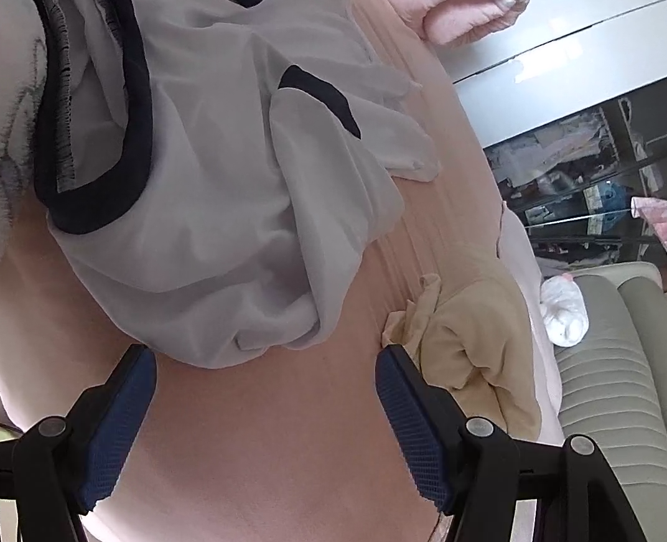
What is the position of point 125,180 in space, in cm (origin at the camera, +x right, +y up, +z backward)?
(-5.7, 2.5, -9.3)

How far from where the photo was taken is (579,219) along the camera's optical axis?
6.408 feet

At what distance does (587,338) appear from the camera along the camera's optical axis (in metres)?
0.996

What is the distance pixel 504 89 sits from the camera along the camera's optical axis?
1.811m

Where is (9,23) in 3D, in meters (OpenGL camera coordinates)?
(-0.072, 0.058, -0.051)

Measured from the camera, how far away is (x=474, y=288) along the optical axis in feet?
0.817

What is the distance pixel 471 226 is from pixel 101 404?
68.4 cm

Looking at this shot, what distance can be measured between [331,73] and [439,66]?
100.8cm

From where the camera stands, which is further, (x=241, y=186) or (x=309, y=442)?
(x=309, y=442)

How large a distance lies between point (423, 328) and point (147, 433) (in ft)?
0.583

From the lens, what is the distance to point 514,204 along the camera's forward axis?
2.099 m

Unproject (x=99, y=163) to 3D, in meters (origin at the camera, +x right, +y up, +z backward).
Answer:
(-0.080, 0.037, -0.112)

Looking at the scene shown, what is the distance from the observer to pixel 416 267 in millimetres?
369

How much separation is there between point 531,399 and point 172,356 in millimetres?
231

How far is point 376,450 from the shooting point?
226mm

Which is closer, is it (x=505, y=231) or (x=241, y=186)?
(x=241, y=186)

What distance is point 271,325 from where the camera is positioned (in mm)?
139

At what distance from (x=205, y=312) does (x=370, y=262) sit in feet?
0.562

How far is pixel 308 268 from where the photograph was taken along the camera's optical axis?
0.155 m

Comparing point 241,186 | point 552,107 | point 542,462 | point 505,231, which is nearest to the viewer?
point 542,462

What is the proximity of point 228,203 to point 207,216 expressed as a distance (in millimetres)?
13

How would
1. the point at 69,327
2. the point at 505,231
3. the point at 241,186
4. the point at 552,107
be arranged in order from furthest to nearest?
1. the point at 552,107
2. the point at 505,231
3. the point at 241,186
4. the point at 69,327

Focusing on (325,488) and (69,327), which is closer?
(69,327)
